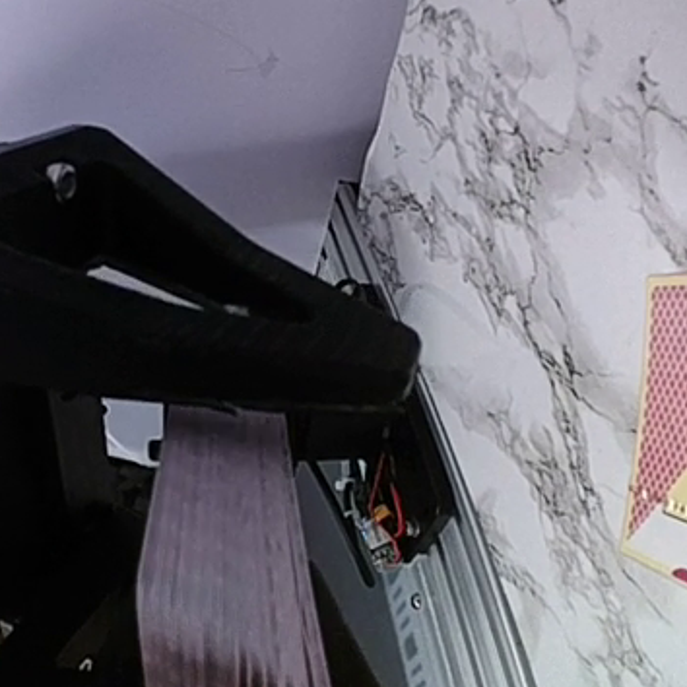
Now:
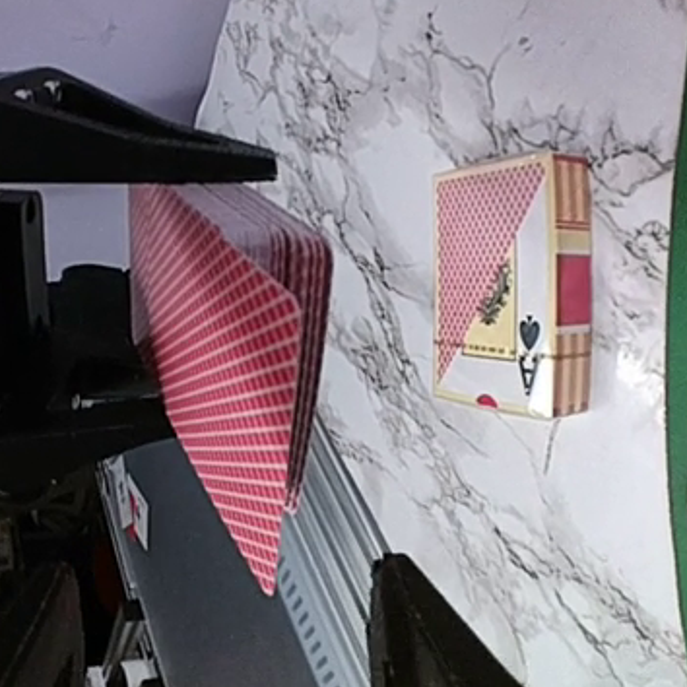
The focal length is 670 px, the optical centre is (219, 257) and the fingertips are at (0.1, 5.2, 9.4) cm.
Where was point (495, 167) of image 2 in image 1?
out of view
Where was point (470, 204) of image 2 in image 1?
out of view
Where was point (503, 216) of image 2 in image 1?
out of view
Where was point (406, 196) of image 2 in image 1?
[608, 289]
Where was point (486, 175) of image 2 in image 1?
out of view
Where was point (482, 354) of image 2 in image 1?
out of view
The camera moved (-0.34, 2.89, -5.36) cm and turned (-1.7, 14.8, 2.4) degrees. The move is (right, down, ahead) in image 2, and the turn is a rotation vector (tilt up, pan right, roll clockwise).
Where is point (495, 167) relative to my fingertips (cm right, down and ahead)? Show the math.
Match in image 1: out of view, so can't triangulate
Depth ≈ 22.8 cm
Right of the camera ≈ 10.1 cm
Down from the camera ≈ -3.3 cm
Offset = (right, down, depth) - fingertips = (10.1, -3.3, 22.8) - (0.1, 5.2, 9.4) = (10.0, -8.5, 13.4) cm
Between the fingers? no
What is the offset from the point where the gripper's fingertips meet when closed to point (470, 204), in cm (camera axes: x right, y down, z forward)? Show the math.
Match in image 1: out of view, so can't triangulate
Depth ≈ 24.1 cm
Right of the camera ≈ 9.5 cm
Down from the camera ≈ -2.0 cm
Offset = (right, down, depth) - fingertips = (9.5, -2.0, 24.1) - (0.1, 5.2, 9.4) = (9.4, -7.2, 14.7) cm
Between the fingers? no
